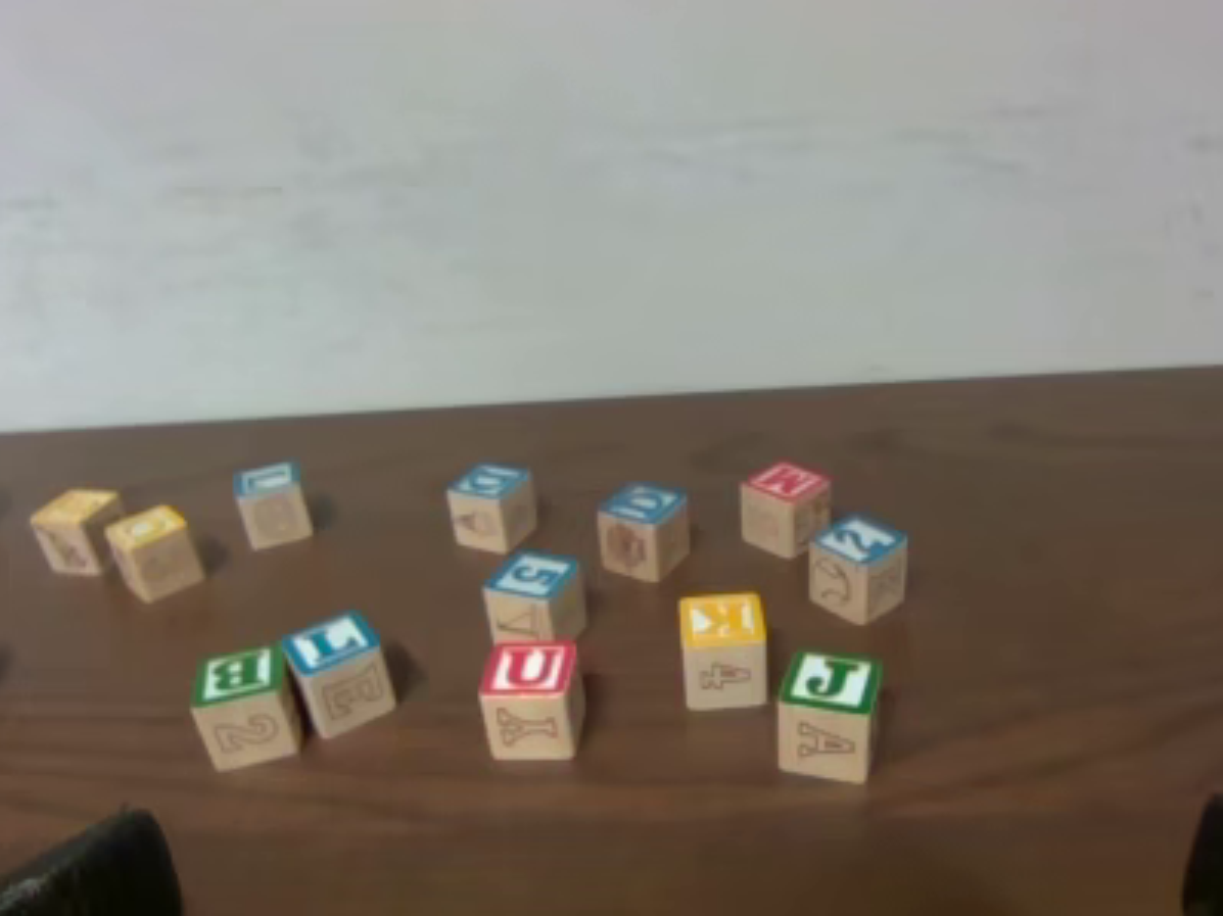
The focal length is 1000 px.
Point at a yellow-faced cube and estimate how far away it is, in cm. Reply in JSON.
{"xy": [724, 638], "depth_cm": 35.4}
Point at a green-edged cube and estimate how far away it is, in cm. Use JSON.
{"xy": [240, 696], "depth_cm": 34.4}
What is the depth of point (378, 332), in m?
0.616
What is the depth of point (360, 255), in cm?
59.1
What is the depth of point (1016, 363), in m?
0.631
